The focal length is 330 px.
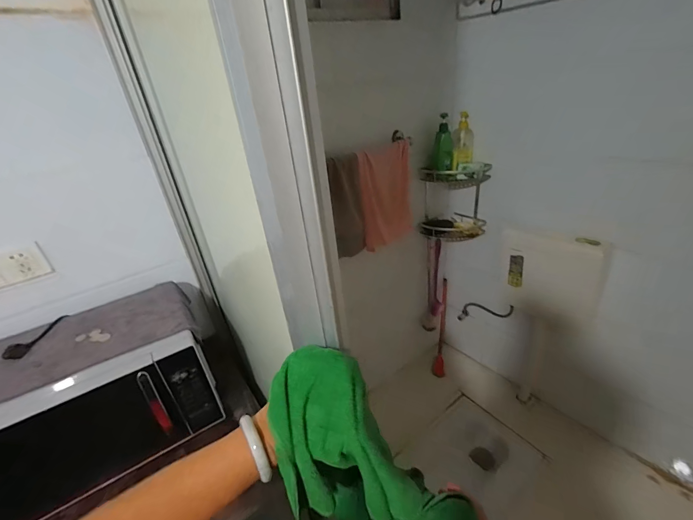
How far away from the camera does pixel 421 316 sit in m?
1.79

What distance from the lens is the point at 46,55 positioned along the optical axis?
72.1 centimetres

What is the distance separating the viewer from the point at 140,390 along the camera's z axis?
639 millimetres

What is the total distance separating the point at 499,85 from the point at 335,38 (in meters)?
0.65

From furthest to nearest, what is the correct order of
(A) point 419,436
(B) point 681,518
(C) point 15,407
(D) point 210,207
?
(A) point 419,436
(B) point 681,518
(D) point 210,207
(C) point 15,407

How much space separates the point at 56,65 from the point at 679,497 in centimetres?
222.0

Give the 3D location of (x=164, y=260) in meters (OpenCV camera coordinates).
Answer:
(-0.554, 0.002, 1.000)

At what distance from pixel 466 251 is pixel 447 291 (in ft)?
0.91

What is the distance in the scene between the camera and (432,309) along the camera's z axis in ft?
5.93

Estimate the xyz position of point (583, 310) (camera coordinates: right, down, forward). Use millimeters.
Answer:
(916, 194, 1269)

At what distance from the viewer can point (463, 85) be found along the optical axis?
1339mm

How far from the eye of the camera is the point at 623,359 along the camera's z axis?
151.1cm

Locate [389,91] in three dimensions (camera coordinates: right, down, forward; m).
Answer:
(0.176, -0.683, 1.329)

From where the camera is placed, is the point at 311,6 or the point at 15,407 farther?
the point at 311,6

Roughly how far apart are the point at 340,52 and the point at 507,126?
2.352 feet

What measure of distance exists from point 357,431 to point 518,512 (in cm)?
157.2

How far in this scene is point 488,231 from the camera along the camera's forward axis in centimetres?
151.6

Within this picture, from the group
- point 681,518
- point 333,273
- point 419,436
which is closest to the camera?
point 333,273

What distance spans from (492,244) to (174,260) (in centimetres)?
131.5

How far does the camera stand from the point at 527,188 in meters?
1.34

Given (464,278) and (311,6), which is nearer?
(311,6)

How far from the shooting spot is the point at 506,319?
5.284 ft

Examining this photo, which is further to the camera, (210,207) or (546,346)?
(546,346)
